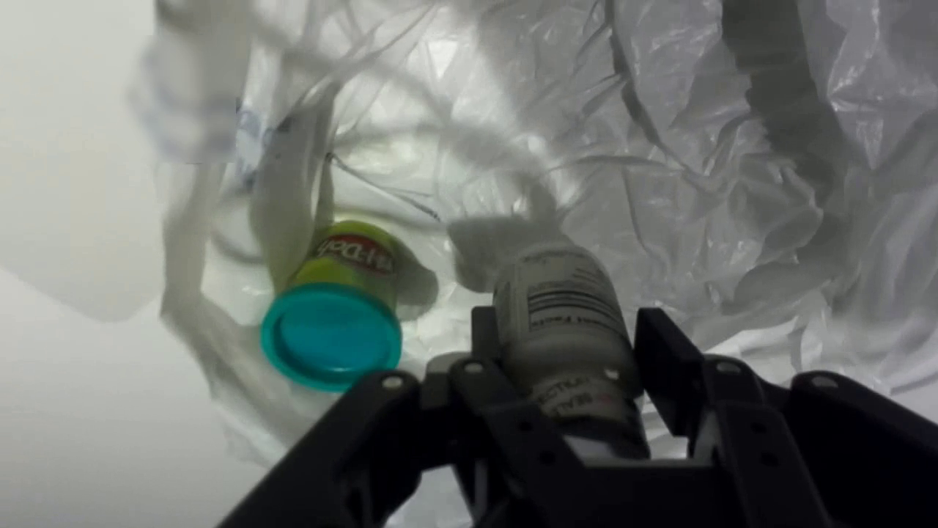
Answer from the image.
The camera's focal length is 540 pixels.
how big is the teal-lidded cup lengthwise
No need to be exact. 65 millimetres.
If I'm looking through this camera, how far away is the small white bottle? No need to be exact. 150 millimetres.
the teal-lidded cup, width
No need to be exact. 45 millimetres.
